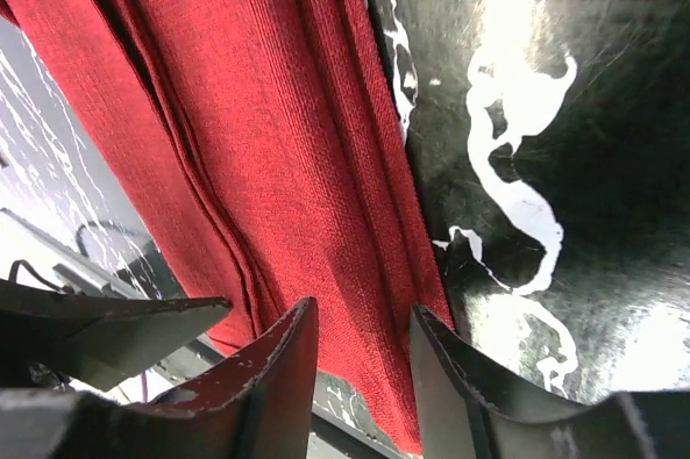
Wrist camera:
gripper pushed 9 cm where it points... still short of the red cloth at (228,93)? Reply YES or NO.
NO
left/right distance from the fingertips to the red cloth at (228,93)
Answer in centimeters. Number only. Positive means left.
4.2
